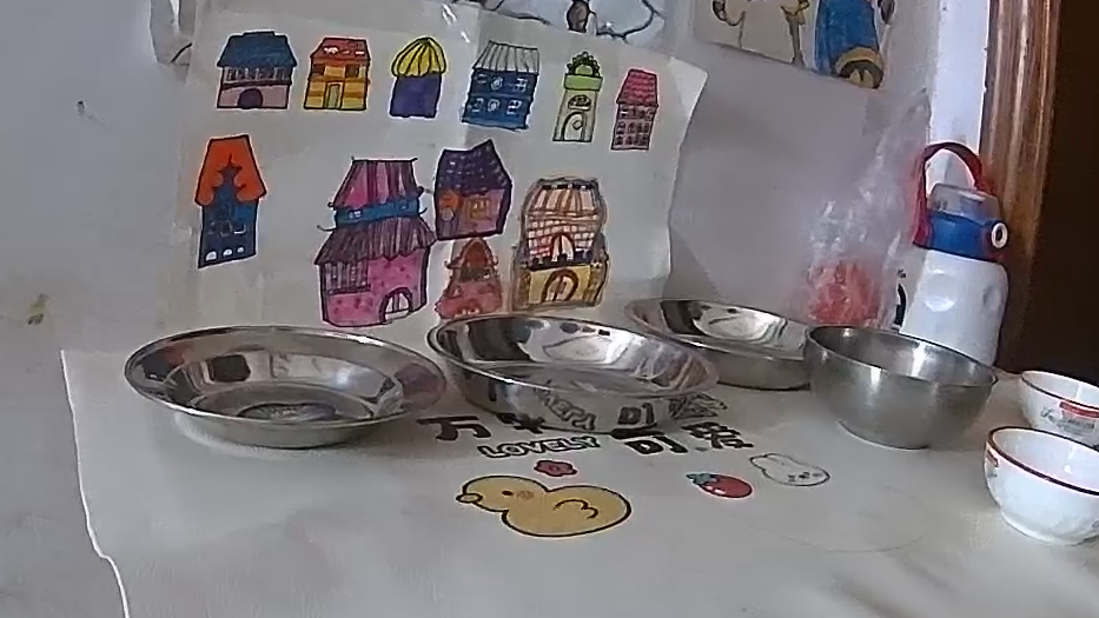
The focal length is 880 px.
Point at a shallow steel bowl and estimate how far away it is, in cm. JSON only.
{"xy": [528, 350], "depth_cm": 52.6}
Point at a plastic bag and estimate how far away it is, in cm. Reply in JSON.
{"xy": [861, 227], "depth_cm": 64.9}
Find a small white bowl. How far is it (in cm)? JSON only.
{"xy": [1058, 493], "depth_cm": 34.3}
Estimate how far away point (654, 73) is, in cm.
61.6
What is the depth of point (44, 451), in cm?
52.1
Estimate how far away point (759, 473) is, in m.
0.42
